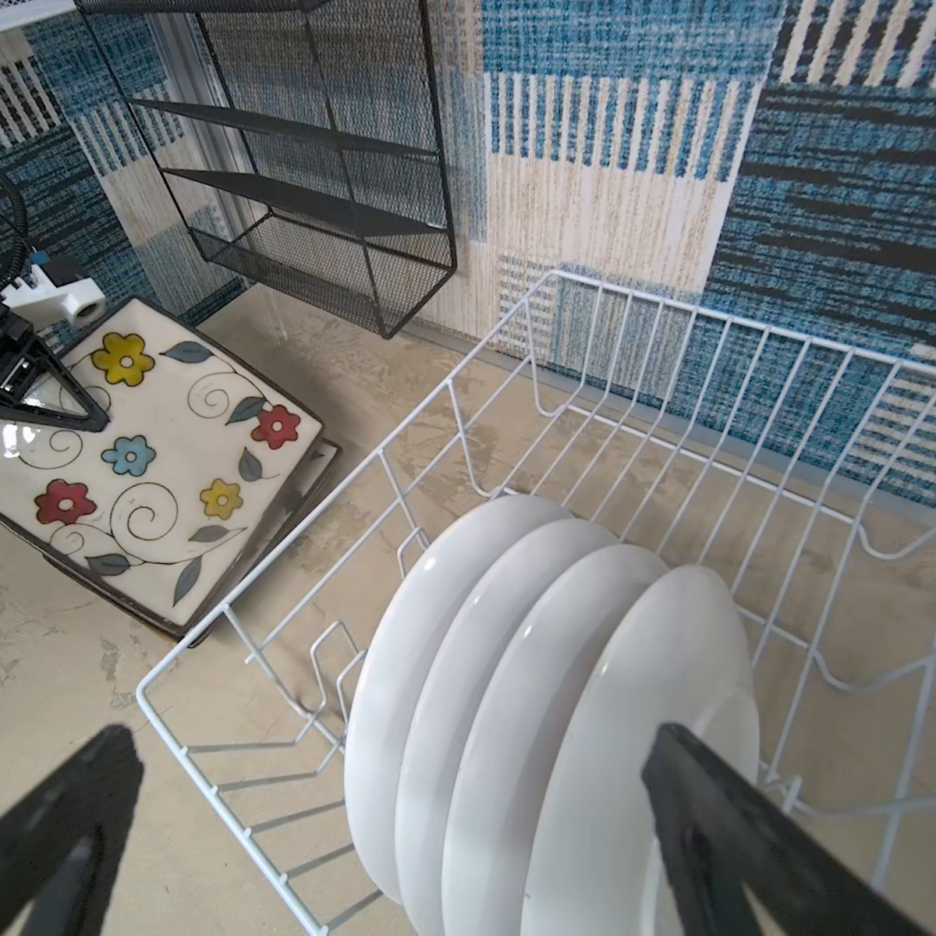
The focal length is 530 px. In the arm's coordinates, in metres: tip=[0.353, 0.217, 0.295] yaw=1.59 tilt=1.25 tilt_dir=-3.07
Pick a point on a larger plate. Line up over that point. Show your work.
Larger plate: pixel (430, 596)
Going straight down, the gripper lands at: (446, 892)
Offset right in the picture ≈ 0.004 m
Offset up in the picture ≈ 0.086 m
Picture right, in the arm's axes = (cos(yaw), sin(yaw)) = (cos(1.59), sin(1.59)) = (-0.019, 1.000)
Picture up, in the arm's axes = (-sin(yaw), cos(yaw)) = (-1.000, -0.019)
Move = offset right * picture right + offset up * picture up = 0.004 * (-0.019, 1.000) + 0.086 * (-1.000, -0.019) = (-0.086, 0.002) m
Target = tip + move = (0.353, 0.217) + (-0.086, 0.002) = (0.267, 0.219) m
Length of the move = sqrt((-0.086)^2 + 0.002^2) = 0.086 m
Lined up already (within 0.02 m)? 0.086 >= 0.02, so no
